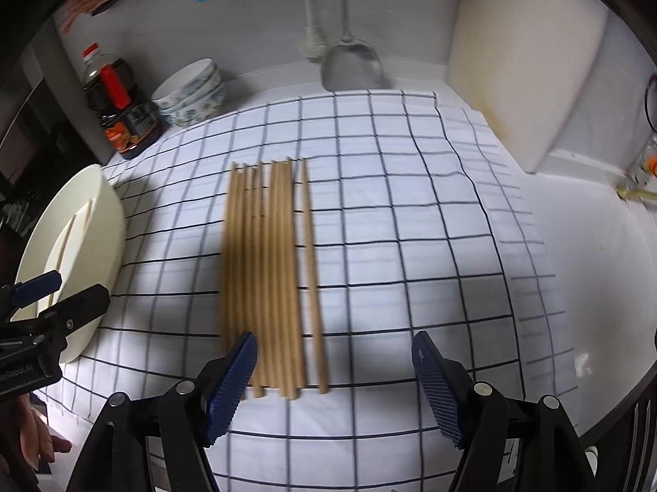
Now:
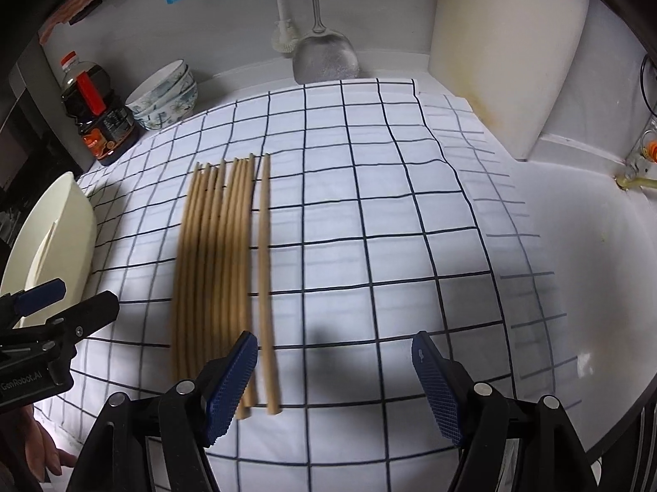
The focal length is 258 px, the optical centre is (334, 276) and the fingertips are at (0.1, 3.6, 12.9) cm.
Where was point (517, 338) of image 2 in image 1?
[523, 330]
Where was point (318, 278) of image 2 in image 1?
[359, 275]
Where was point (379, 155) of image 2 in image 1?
[407, 166]
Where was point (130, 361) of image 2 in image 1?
[172, 351]
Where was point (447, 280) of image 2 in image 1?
[467, 279]
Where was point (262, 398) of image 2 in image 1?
[311, 380]
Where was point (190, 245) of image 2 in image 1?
[236, 241]
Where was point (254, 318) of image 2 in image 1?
[304, 309]
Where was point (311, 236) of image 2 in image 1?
[351, 238]
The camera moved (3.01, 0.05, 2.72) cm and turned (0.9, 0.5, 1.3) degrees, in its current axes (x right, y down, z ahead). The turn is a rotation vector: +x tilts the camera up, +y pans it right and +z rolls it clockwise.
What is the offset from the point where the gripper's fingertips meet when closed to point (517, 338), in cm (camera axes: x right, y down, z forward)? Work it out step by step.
Same point in image 1: (523, 330)
Lens distortion: too large to triangulate
Estimated depth ≈ 14.7 cm
Right of the camera ≈ 13.1 cm
Down from the camera ≈ 4.5 cm
Offset = (right, down, depth) − fingertips = (13.1, 4.5, 14.7) − (0.1, 3.6, 12.9) = (13.0, 0.9, 1.8) cm
Is that point where the fingertips would close? no
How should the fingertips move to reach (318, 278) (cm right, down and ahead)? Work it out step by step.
Same point in image 1: (359, 275)
Lens distortion: small
Corrected for the turn = (359, 275) rotated by (-0.9, -0.5, -1.3) degrees = (357, 279)
Shift in x = 357 − 318 = 39 px
Pixels from centre = 357 − 334 = 23 px
Depth = (focal length × move right − pixels from centre × move ahead) ÷ shift = (258 × 3.01 − 23 × 2.72) ÷ 39 = (776.58 − 62.56) ÷ 39 = 714.02 ÷ 39 = 18.3 cm
Right of the camera = (x − centre x) × depth ÷ focal length = (318 − 334) × 18.3 ÷ 258 = -1.1 cm
Down from the camera = (y − centre y) × depth ÷ focal length = (278 − 276) × 18.3 ÷ 258 = 0.1 cm
Offset = (right, down, depth) − fingertips = (-1.1, 0.1, 18.3) − (0.1, 3.6, 12.9) = (-1.2, -3.5, 5.4) cm
Is that point where the fingertips would close? no
